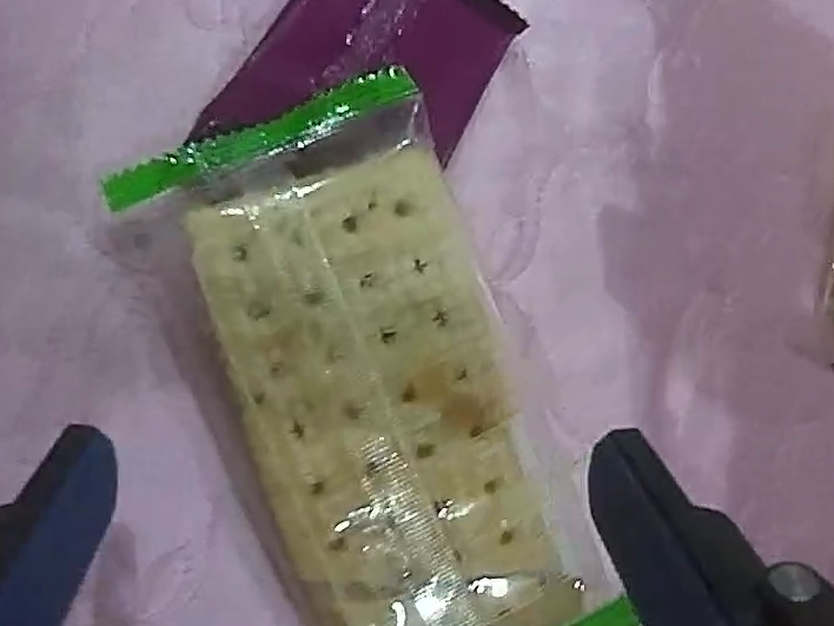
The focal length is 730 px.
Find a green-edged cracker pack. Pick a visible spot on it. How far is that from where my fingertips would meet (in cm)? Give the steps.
Where the fingertips would meet: pixel (344, 423), depth ≈ 13.1 cm
Green-edged cracker pack: pixel (361, 379), depth ≈ 13.3 cm
Ahead = object depth - fingertip depth = 13.3 - 13.1 = 0.2 cm
Right of the fingertips ≈ 0.3 cm
Down from the fingertips ≈ -0.8 cm
Straight-line distance = sqrt(ahead^2 + right^2 + down^2) = sqrt(0.2^2 + 0.3^2 + (-0.8)^2) = 0.9 cm
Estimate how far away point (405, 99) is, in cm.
14.9
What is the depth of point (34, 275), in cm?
13.1
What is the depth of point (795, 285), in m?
0.169
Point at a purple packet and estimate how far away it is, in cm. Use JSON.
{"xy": [396, 25], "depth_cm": 15.6}
